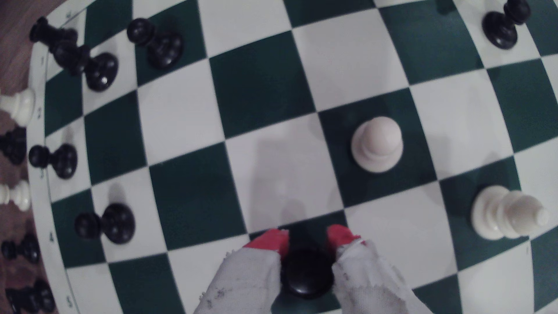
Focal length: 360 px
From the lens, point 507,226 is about 9.6 cm away.
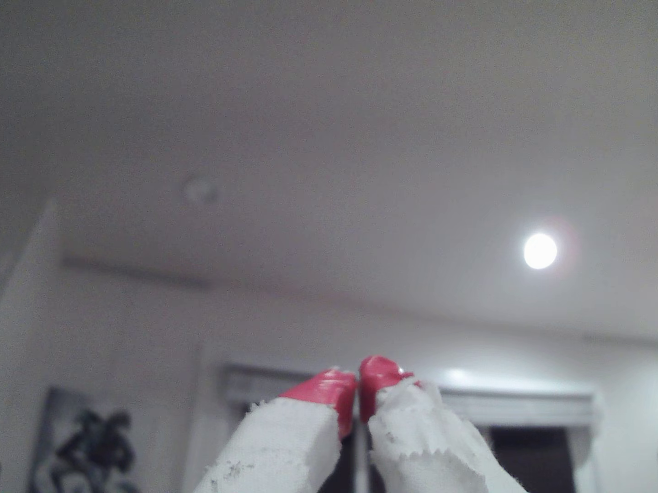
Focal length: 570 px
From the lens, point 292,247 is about 211.2 cm away.
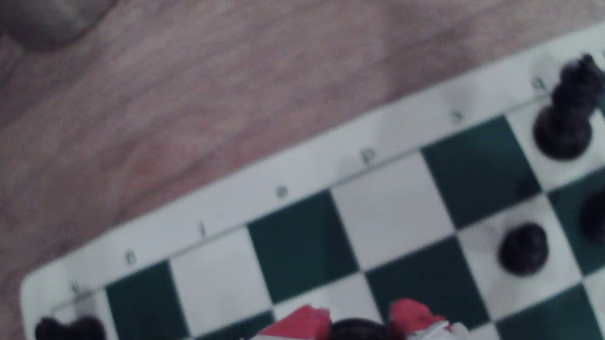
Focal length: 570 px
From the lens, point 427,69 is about 23.0 cm away.
